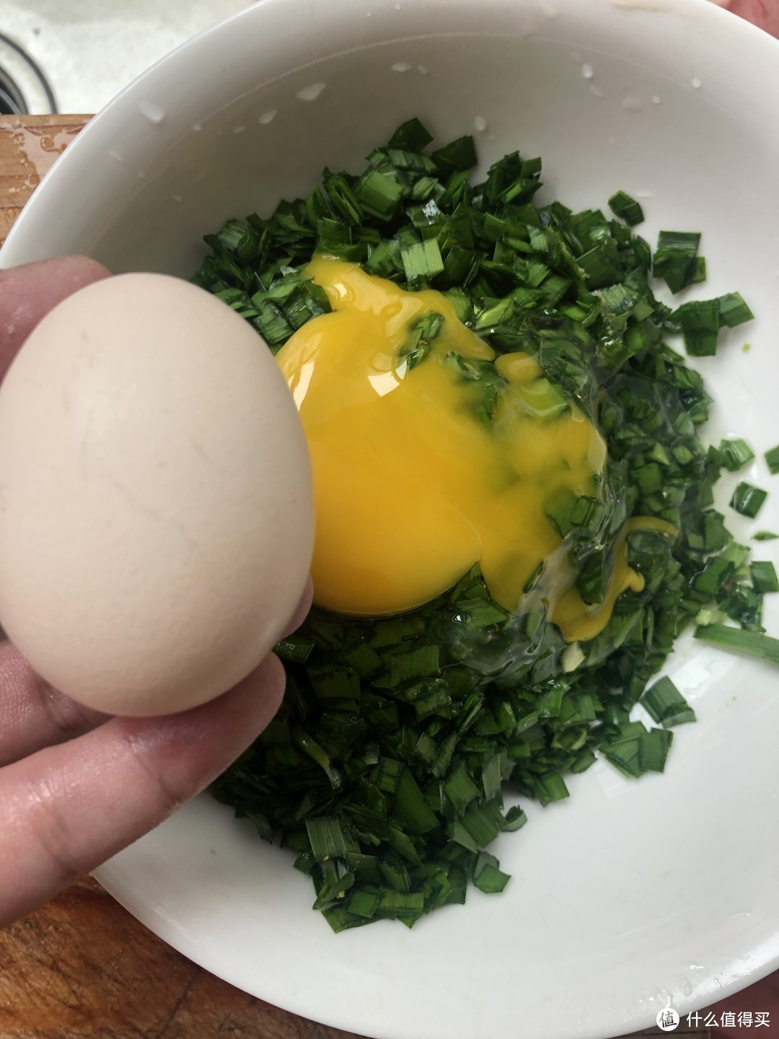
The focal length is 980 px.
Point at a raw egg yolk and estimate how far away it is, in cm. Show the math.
Pixel: (436, 456)
Edge pixels: (307, 269), (578, 637)
Size in pixels = √((578 − 307)² + (637 − 269)²) = 457 px
Real size ≈ 7.2 cm
Distance = focal length × real size / size in pixels = 980 × 7.2 / 457 = 15.4 cm
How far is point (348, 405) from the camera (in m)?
0.152
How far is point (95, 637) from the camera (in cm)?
11.1
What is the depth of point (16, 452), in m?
0.113
